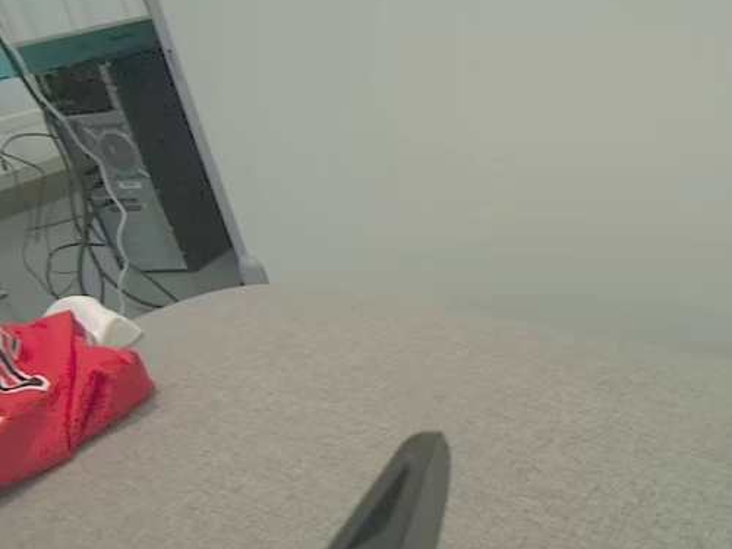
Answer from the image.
How far does the surface at (x=293, y=97) sit from the surface at (x=199, y=381)? I need it in cm. A rough figure will do. Answer in JSON.
Answer:
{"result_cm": 51}
depth from camera for the surface at (x=199, y=381)
I need it in cm. A rough figure will do. Answer in JSON.
Answer:
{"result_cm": 47}
Checking: how far is the surface at (x=347, y=251) from my camera right now? I need it in cm. A rough figure will do. Answer in JSON.
Answer:
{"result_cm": 97}
depth from camera for the surface at (x=412, y=37)
I need it in cm. A rough figure will do. Answer in JSON.
Answer:
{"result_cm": 76}
What's farther from the viewpoint: the surface at (x=293, y=97) or the surface at (x=669, y=369)? Answer in JSON.
Answer:
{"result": "surface at (x=293, y=97)"}
